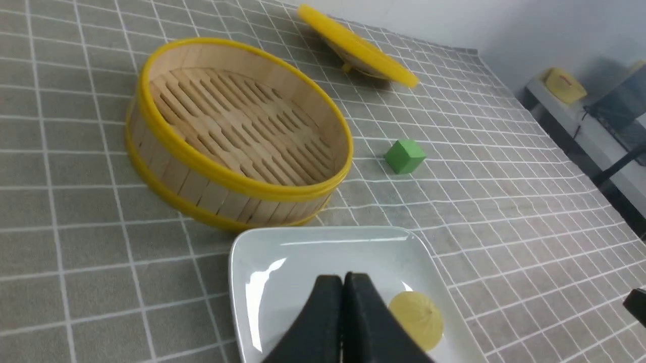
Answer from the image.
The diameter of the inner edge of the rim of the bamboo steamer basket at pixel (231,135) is 0.21 m.
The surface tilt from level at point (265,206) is 88 deg.
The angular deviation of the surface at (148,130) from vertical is 0 deg.
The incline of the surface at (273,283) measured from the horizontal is 3 deg.
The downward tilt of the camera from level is 38 deg.
